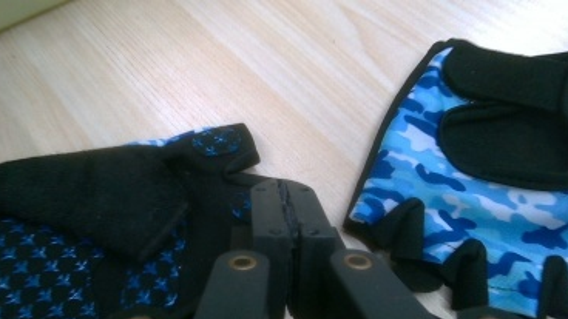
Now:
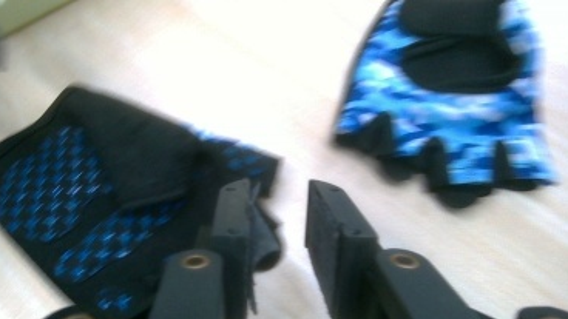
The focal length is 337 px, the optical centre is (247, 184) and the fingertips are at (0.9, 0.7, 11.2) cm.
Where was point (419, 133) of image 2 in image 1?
[454, 232]
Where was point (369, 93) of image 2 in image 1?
[396, 169]
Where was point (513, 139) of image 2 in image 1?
out of view
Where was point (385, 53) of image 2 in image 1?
[422, 116]
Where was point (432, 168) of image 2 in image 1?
[467, 283]
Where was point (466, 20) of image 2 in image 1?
[533, 87]
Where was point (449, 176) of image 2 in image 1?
[490, 296]
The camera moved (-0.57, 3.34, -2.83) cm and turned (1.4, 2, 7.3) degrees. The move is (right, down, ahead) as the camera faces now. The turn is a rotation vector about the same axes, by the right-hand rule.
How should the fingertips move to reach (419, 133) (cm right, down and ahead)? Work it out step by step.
Same point in image 1: (454, 232)
Lens distortion: small
With the camera's turn undone = (454, 232) rotated by (-1.4, -2, -7.3) degrees = (444, 214)
Shift in y = 214 − 133 = 81 px
Pixels from centre = 214 − 184 = 30 px
Depth = (focal length × move down − pixels from centre × move ahead) / shift = (337 × 3.34 − 30 × (-2.83)) / 81 = (1125.58 − (-84.9)) / 81 = 1210.48 / 81 = 14.9 cm
Right of the camera = (x − centre x) × depth / focal length = (419 − 247) × 14.9 / 337 = 7.6 cm
Down from the camera = (y − centre y) × depth / focal length = (133 − 184) × 14.9 / 337 = -2.3 cm
From the fingertips = (right, down, depth) − fingertips = (7.6, -2.3, 14.9) − (0.9, 0.7, 11.2) = (6.7, -3.0, 3.7) cm
Would closing now pinch that exact spot? no
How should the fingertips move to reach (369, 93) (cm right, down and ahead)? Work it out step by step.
Same point in image 1: (396, 169)
Lens distortion: small
With the camera's turn undone = (396, 169) rotated by (-1.4, -2, -7.3) degrees = (379, 160)
Shift in y = 160 − 93 = 67 px
Pixels from centre = 160 − 184 = -24 px
Depth = (focal length × move down − pixels from centre × move ahead) / shift = (337 × 3.34 − (-24) × (-2.83)) / 67 = (1125.58 − 67.92) / 67 = 1057.66 / 67 = 15.8 cm
Right of the camera = (x − centre x) × depth / focal length = (369 − 247) × 15.8 / 337 = 5.7 cm
Down from the camera = (y − centre y) × depth / focal length = (93 − 184) × 15.8 / 337 = -4.3 cm
From the fingertips = (right, down, depth) − fingertips = (5.7, -4.3, 15.8) − (0.9, 0.7, 11.2) = (4.8, -5.0, 4.6) cm
Would closing now pinch that exact spot? no
